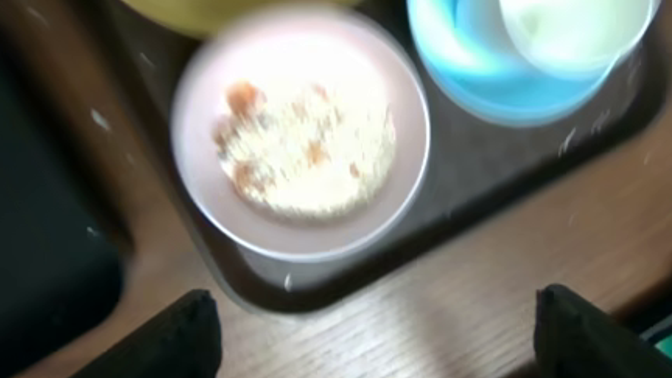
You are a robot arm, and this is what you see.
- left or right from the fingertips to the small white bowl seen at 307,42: Left.
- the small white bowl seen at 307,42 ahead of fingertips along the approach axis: 187 mm.
